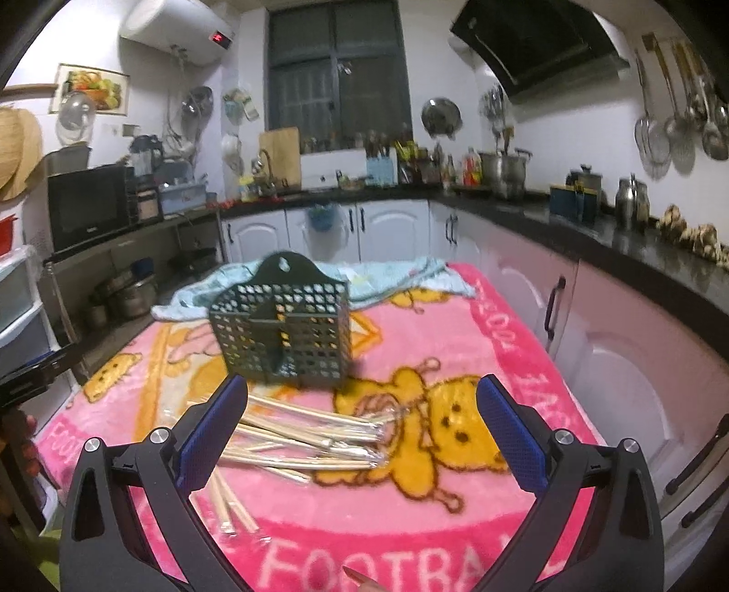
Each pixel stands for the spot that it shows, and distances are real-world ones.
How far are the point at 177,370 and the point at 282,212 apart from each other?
4.271 ft

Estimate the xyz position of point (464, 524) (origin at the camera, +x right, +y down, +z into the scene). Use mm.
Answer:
(84, 185, 162)

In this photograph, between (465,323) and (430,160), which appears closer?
(465,323)

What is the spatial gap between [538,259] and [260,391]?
0.559m

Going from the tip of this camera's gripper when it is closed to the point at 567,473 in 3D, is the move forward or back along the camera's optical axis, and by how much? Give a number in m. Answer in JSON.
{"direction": "back", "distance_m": 0.082}

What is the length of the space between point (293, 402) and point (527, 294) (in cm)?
52.3

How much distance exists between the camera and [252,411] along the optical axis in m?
0.302

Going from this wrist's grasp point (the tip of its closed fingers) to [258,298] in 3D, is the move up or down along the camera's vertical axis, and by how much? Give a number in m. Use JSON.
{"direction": "up", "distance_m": 0.038}

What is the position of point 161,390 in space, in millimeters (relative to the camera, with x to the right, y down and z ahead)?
(-307, 139, 330)

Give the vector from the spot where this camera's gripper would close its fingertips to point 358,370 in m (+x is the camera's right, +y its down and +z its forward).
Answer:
(-0.006, 0.060, 0.245)

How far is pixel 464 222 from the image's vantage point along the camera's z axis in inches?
37.90

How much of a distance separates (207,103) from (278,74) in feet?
2.463

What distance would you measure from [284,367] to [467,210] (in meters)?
0.814

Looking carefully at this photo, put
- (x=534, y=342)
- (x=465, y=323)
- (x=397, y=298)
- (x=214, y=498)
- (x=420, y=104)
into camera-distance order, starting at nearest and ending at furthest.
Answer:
(x=214, y=498) < (x=534, y=342) < (x=465, y=323) < (x=397, y=298) < (x=420, y=104)

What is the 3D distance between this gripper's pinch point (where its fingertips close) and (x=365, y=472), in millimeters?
159

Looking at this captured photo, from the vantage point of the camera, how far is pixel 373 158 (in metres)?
1.863

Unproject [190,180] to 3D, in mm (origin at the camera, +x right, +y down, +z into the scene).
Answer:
(-1087, -754, 1411)

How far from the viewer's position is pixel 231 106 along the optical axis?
5.083 ft

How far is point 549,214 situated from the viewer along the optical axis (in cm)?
53.2

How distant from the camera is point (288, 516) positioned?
181 mm

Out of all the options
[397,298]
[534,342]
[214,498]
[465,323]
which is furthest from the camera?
[397,298]

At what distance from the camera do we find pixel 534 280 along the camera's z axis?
0.513m

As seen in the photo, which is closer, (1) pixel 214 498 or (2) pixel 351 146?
(1) pixel 214 498

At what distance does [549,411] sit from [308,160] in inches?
83.12

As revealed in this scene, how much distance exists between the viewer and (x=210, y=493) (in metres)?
0.191

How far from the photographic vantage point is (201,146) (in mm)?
1552

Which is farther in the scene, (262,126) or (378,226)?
(262,126)
